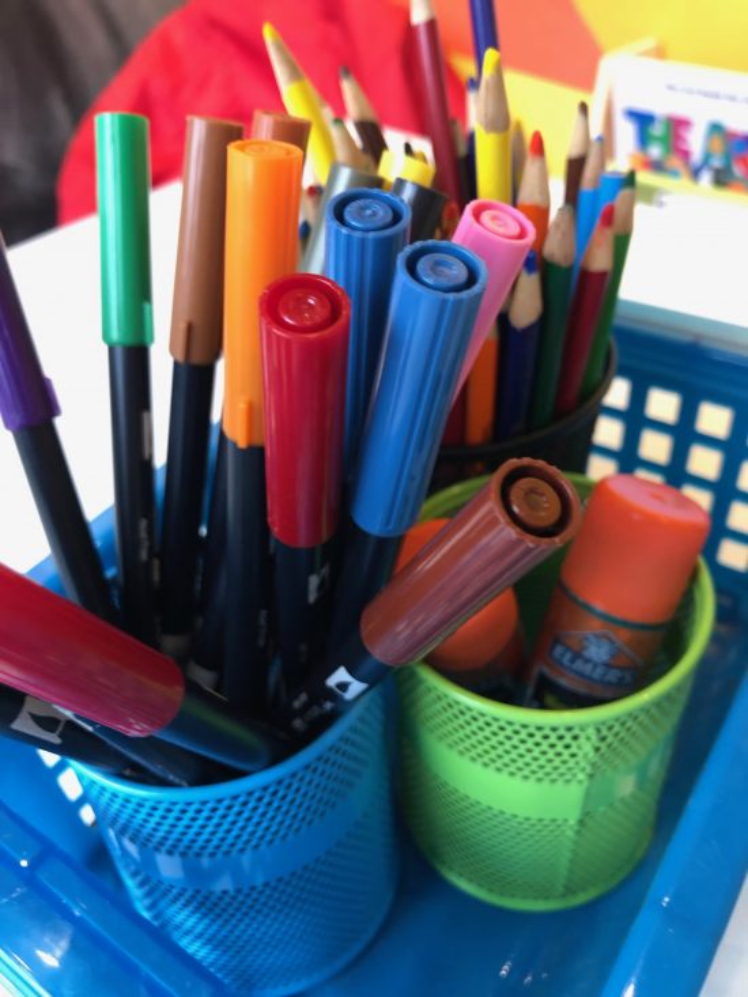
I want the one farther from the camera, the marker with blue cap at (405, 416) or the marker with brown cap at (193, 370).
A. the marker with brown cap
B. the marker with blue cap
A. the marker with brown cap

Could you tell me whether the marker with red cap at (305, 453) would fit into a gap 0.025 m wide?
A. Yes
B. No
A. Yes

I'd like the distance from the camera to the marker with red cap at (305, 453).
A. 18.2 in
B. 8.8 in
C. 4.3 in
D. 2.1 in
B. 8.8 in

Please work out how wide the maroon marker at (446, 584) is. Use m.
0.013 m.

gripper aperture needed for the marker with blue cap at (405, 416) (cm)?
1.2 cm.

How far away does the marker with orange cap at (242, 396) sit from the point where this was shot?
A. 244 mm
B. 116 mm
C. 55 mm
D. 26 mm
A. 244 mm

